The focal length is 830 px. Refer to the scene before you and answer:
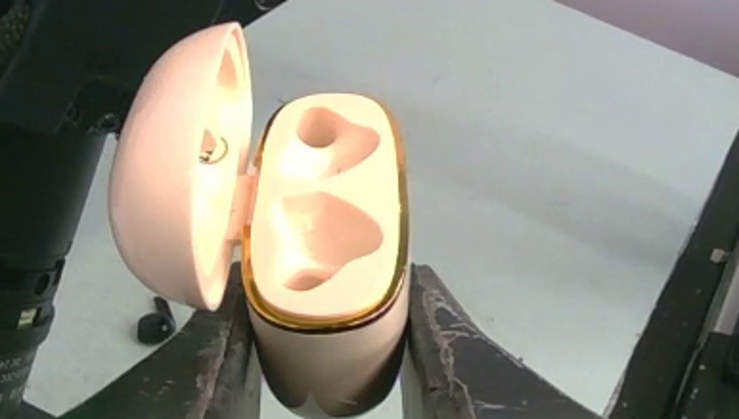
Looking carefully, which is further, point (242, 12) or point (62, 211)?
point (62, 211)

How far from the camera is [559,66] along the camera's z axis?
669mm

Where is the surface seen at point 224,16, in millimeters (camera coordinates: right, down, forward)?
(-31, -42, 177)

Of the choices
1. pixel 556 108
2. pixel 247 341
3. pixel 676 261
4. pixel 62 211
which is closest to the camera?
pixel 247 341

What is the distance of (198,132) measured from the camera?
101mm

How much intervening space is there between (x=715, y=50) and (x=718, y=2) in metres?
0.046

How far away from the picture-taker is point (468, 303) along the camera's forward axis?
0.450 meters

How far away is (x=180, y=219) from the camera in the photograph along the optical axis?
99mm

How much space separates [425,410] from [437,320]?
0.021 metres

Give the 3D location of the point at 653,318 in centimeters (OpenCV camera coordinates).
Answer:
(16.2, 6.2, 47.5)

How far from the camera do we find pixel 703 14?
742mm

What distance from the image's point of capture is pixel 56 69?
16.4 centimetres

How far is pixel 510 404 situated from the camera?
0.086 meters

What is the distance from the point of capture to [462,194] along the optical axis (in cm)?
52.0

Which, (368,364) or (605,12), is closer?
(368,364)

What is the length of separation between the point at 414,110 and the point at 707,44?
1.104 feet
